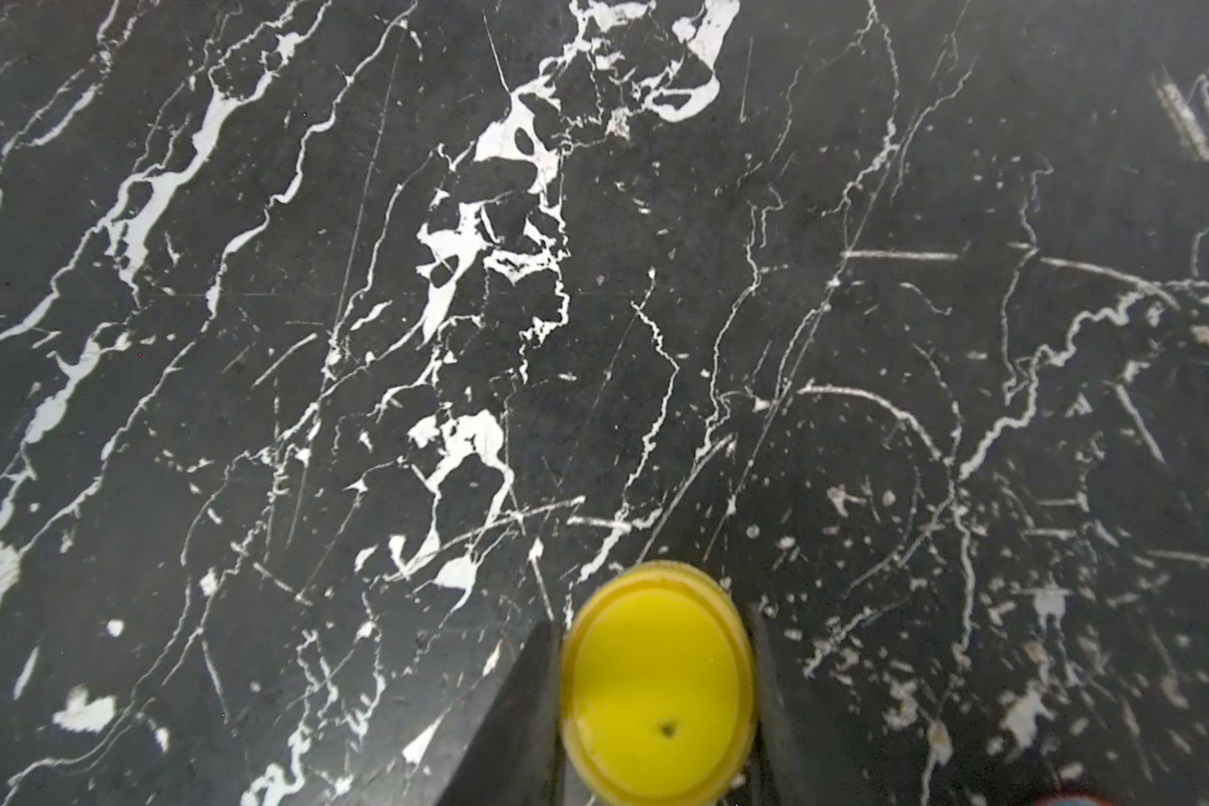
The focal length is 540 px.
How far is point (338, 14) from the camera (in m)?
0.17
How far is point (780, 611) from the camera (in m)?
0.12
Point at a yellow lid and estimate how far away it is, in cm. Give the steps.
Location: (657, 709)
Edges: (562, 689), (753, 689)
Apparent span = 753 - 562 = 191 px
Physical span ≈ 2.8 cm
Depth = focal length * physical span / apparent span = 540 * 2.8 / 191 = 7.9 cm
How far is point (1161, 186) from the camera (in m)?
0.14
